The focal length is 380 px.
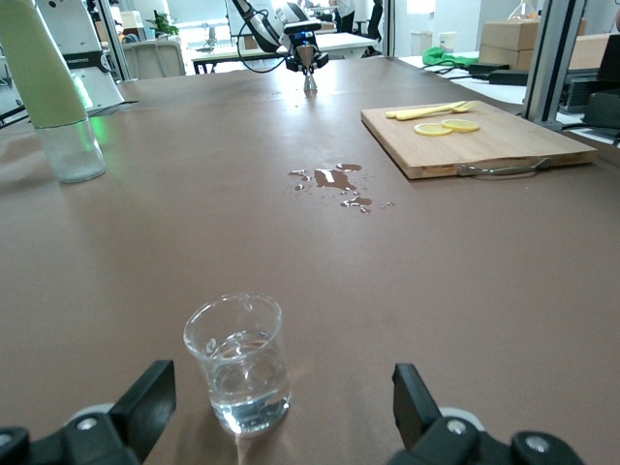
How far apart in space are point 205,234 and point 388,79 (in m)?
0.947

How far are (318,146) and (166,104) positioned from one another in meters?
0.668

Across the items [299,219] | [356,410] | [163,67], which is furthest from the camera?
[163,67]

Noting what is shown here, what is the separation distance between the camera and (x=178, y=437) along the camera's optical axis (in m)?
0.196

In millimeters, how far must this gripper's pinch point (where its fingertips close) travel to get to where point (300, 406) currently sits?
57

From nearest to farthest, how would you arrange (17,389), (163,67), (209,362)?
(209,362), (17,389), (163,67)

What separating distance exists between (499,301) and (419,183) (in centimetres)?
22.0

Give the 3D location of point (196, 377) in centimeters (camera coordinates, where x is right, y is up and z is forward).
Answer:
(-7.2, -8.8, 23.0)

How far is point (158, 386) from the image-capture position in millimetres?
132

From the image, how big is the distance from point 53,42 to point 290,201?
395 millimetres

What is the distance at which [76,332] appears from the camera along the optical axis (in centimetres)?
27.2

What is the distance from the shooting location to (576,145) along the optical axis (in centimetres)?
48.2

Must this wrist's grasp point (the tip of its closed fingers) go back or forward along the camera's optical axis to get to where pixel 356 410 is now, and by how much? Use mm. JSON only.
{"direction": "forward", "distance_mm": 39}

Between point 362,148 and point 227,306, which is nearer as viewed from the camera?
point 227,306

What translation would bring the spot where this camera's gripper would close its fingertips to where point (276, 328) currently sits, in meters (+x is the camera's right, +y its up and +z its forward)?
(-0.008, 0.010, 0.035)

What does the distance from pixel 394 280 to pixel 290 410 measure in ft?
0.442

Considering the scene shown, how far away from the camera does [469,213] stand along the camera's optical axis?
384 mm

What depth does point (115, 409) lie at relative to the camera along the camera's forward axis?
11.4 cm

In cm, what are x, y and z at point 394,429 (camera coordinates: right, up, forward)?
(4.2, -10.1, 19.2)

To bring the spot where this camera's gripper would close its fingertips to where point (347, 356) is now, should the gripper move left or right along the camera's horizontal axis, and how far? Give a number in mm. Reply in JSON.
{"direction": "right", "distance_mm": 33}

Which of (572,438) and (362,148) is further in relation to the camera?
(362,148)

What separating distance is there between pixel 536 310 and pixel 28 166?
77.2 cm

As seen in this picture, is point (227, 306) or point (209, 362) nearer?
point (209, 362)

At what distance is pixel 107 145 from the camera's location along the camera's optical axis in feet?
2.379

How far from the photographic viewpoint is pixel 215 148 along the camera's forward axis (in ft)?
2.138

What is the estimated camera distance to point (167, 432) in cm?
19.9

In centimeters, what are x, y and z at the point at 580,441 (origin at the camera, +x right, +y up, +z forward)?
(13.0, -10.0, 18.0)
